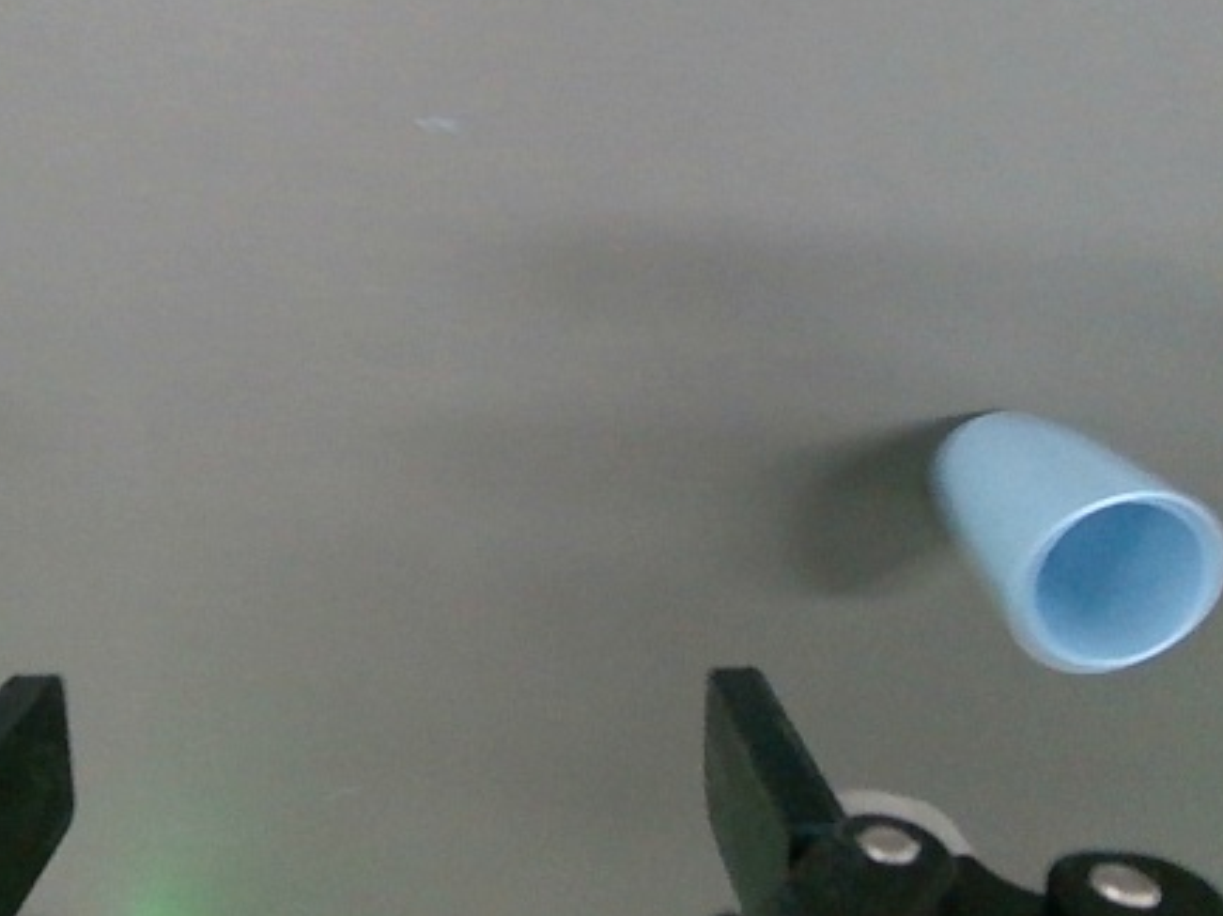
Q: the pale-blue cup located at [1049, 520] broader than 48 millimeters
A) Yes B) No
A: A)
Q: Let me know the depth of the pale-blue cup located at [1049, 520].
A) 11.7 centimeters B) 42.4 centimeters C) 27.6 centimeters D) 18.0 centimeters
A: B)
